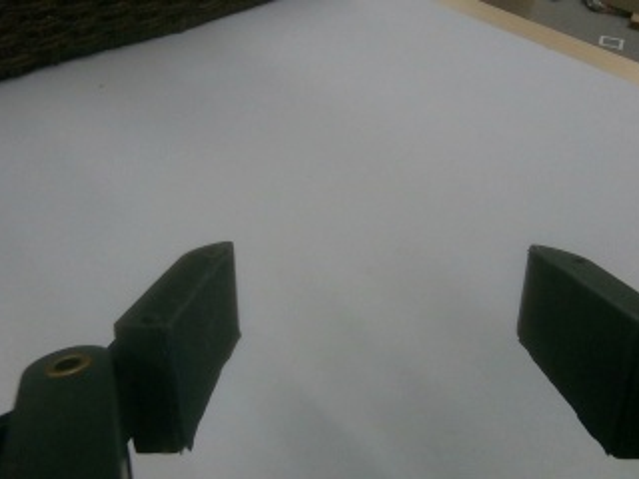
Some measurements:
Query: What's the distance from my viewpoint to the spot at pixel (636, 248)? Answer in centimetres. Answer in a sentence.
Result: From the viewpoint of this photo, the spot at pixel (636, 248) is 23.0 cm away.
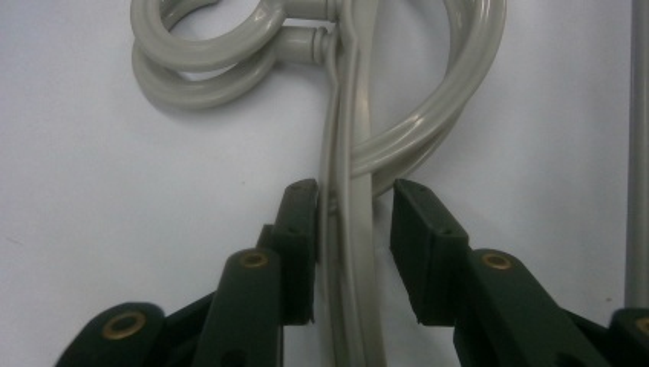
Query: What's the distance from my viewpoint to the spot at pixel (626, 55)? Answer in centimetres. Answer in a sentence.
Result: From the viewpoint of this photo, the spot at pixel (626, 55) is 13.3 cm away.
